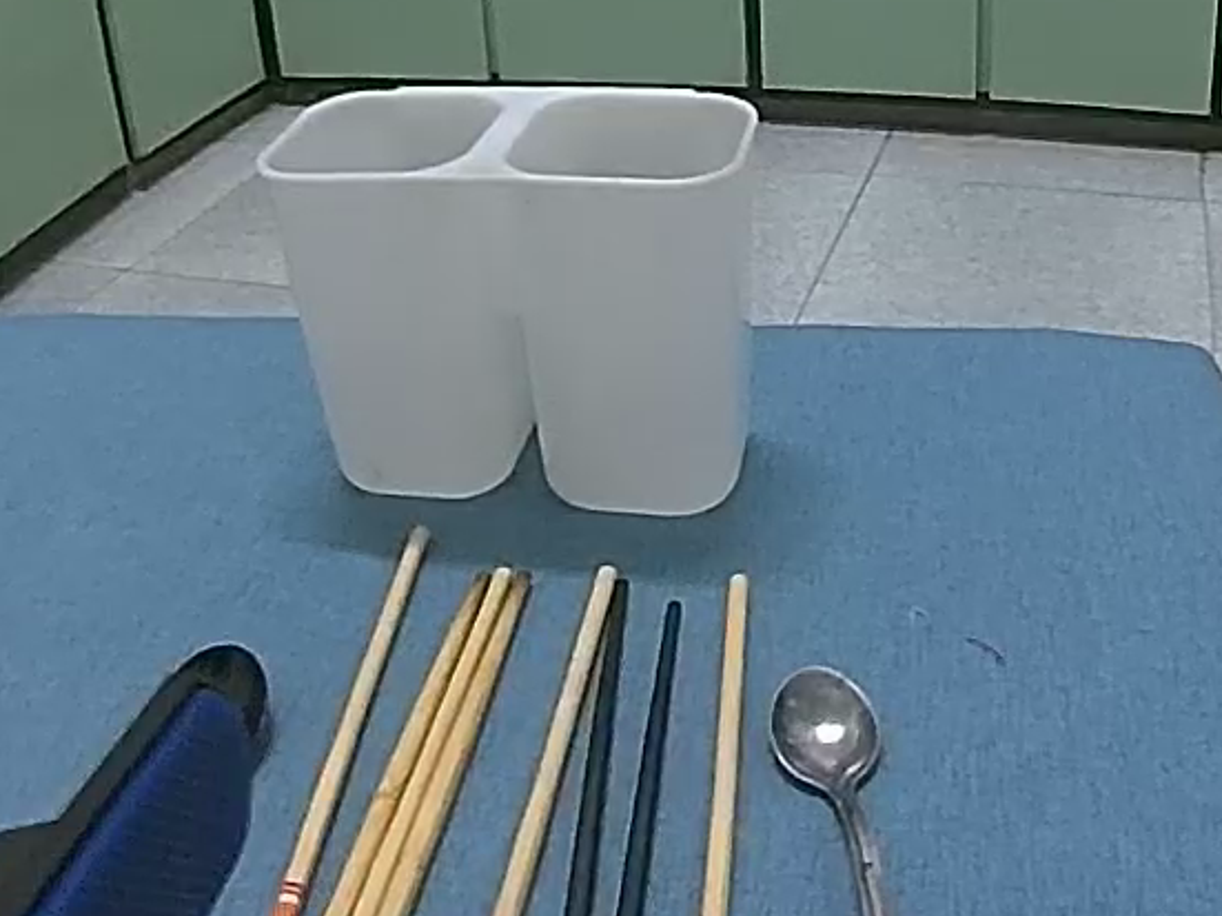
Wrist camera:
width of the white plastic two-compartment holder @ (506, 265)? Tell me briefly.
Somewhere near 14.3 cm.
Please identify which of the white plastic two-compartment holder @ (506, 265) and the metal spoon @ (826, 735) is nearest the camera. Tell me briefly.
The metal spoon is closer.
